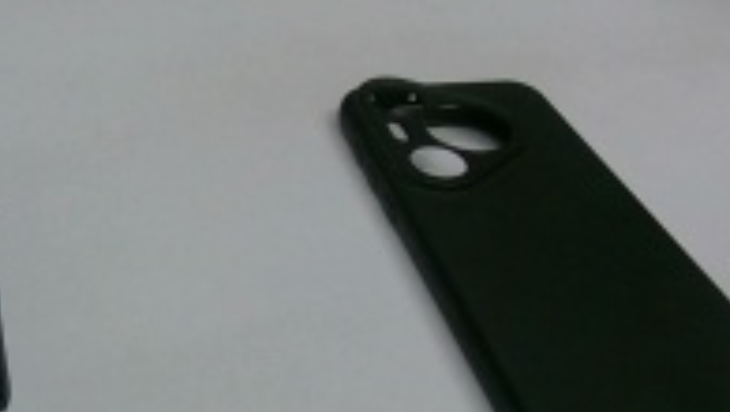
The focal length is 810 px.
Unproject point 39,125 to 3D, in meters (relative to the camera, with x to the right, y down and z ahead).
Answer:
(-0.105, -0.026, 0.255)

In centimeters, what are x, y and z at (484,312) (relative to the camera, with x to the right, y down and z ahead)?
(3.0, 2.7, 20.3)

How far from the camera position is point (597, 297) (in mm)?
214

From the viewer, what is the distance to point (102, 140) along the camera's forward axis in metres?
0.254

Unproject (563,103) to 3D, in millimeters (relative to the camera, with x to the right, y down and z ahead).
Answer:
(76, -39, 316)

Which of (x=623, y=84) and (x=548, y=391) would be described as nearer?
(x=548, y=391)

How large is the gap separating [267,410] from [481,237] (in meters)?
0.079

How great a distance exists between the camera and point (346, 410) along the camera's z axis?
0.185m

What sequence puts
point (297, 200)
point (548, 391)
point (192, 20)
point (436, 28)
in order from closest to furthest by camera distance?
1. point (548, 391)
2. point (297, 200)
3. point (192, 20)
4. point (436, 28)

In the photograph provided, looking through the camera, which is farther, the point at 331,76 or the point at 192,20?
the point at 192,20

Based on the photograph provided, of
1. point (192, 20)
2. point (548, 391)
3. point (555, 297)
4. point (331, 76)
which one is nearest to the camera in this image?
point (548, 391)

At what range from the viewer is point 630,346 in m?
0.201

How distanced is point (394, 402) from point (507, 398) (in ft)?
0.084

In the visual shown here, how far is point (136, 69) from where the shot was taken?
0.292 m

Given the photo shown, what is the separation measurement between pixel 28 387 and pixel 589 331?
0.134 meters

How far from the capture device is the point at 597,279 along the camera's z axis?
0.219 m

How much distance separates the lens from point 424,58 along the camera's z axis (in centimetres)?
33.0

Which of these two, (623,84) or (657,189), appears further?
(623,84)

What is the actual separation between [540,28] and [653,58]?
0.163 ft

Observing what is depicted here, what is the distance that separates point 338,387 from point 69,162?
0.373 ft

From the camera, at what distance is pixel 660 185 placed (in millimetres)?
279

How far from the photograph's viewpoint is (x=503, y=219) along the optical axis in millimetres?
233

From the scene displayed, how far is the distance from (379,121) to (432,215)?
45 millimetres
